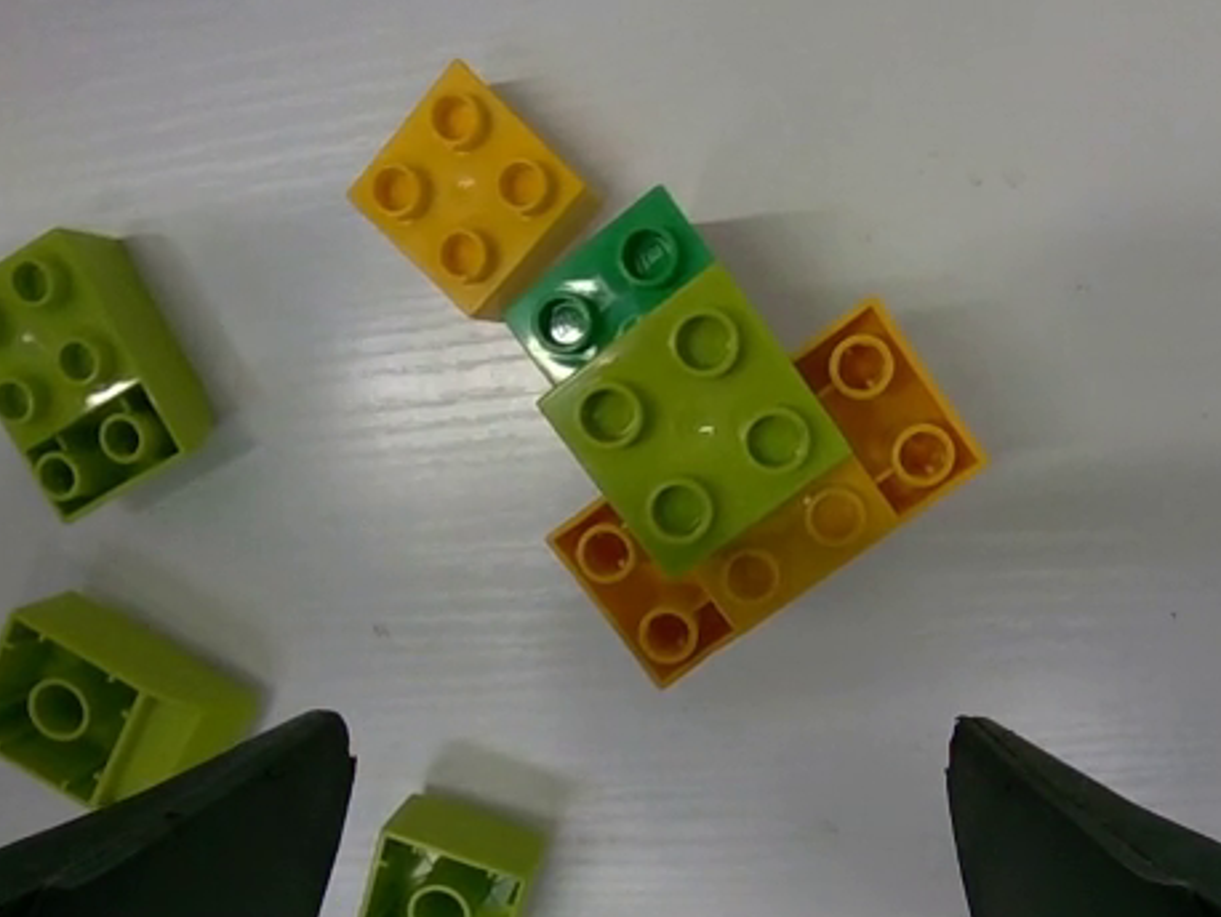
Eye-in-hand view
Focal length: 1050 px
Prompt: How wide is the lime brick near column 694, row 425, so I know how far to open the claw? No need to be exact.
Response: 31 mm

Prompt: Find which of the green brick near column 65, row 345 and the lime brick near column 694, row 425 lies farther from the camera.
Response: the green brick

